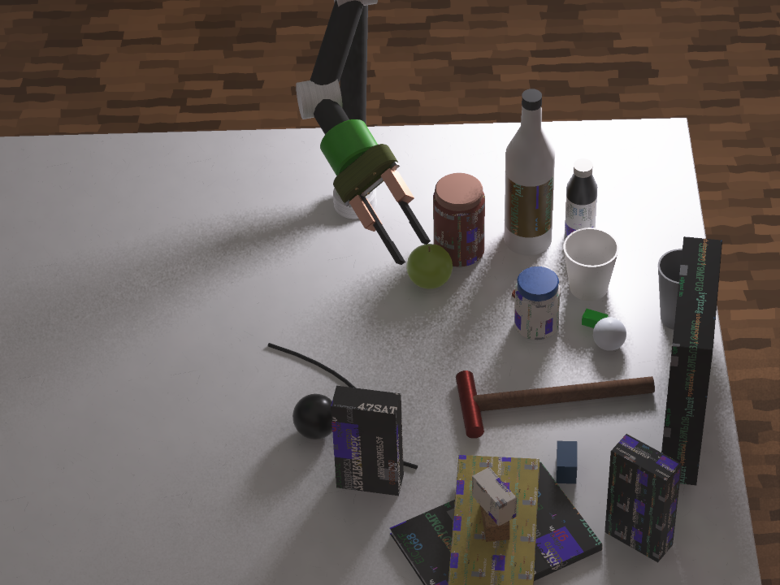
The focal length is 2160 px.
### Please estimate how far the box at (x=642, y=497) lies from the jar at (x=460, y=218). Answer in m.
around 0.60 metres

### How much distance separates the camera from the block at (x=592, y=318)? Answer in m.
around 3.28 metres

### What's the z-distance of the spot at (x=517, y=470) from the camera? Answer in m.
around 3.05 metres

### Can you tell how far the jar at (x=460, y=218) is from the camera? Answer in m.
around 3.31 metres

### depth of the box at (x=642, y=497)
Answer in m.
around 2.91 metres

